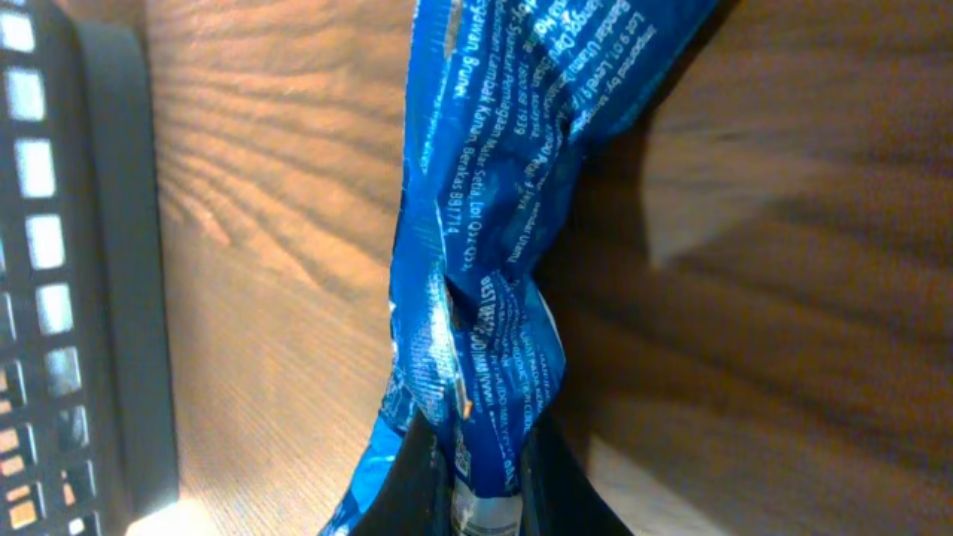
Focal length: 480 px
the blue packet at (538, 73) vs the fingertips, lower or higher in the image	higher
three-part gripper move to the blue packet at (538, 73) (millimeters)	right 10, up 67 and forward 5
